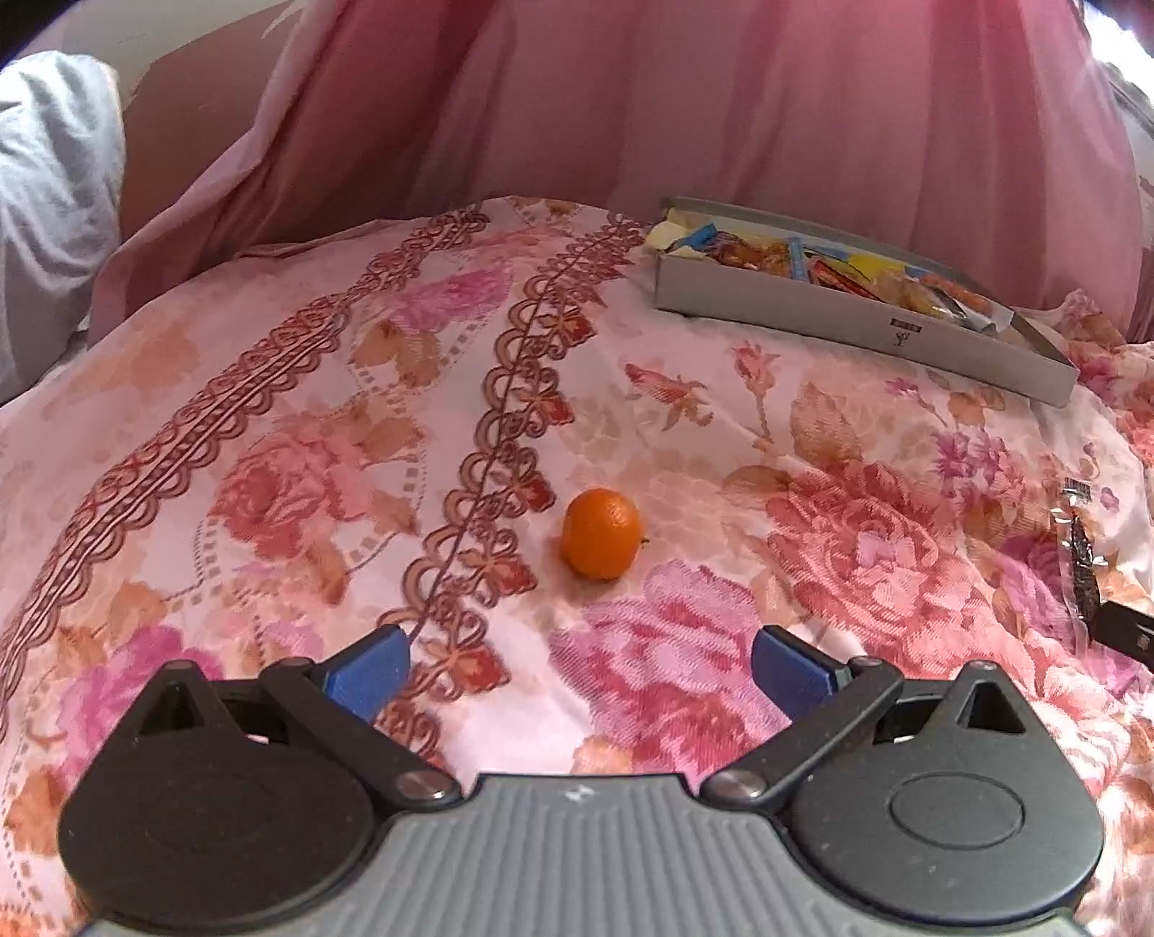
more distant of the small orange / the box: the box
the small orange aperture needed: 3.2 cm
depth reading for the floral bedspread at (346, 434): 25.2 cm
